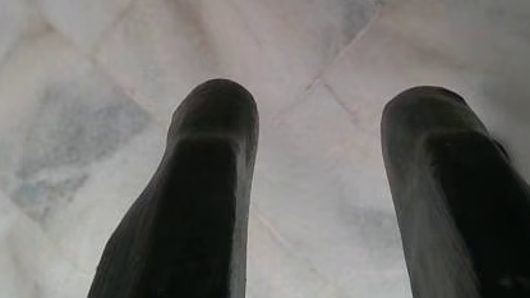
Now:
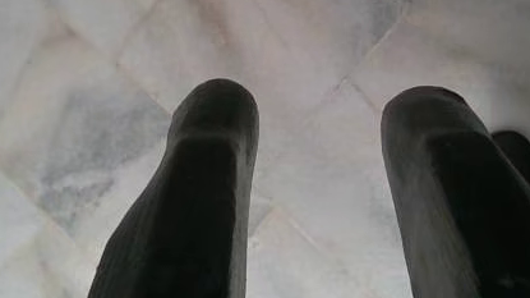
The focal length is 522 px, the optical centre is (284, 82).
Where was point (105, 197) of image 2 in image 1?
[78, 192]
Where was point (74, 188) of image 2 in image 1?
[48, 183]
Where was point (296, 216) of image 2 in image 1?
[267, 214]
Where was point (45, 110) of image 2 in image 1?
[21, 104]
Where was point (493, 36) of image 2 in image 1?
[463, 39]
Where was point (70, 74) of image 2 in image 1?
[47, 69]
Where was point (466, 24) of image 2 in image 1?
[437, 27]
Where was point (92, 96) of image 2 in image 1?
[68, 91]
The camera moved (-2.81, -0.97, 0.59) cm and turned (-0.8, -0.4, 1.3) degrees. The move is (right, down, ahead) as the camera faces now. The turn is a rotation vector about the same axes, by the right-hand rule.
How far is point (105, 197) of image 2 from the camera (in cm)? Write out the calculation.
In image 1: (78, 192)
Lens distortion: small
Without the rotation = (78, 192) rotated by (0.8, 0.4, -1.3) degrees = (85, 189)
Shift in x = 85 - 105 = -20 px
Pixels from centre = 85 - 284 = -199 px
Depth = (focal length × move right - pixels from centre × move ahead) / shift = (522 × (-2.81) - (-199) × 0.59) / (-20) = (-1466.82 - (-117.41)) / (-20) = -1349.41 / (-20) = 67.5 cm
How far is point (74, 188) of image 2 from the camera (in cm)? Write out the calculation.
In image 1: (48, 183)
Lens distortion: small
Without the rotation = (48, 183) rotated by (0.8, 0.4, -1.3) degrees = (55, 180)
Shift in x = 55 - 74 = -19 px
Pixels from centre = 55 - 284 = -229 px
Depth = (focal length × move right - pixels from centre × move ahead) / shift = (522 × (-2.81) - (-229) × 0.59) / (-19) = (-1466.82 - (-135.11)) / (-19) = -1331.71 / (-19) = 70.1 cm
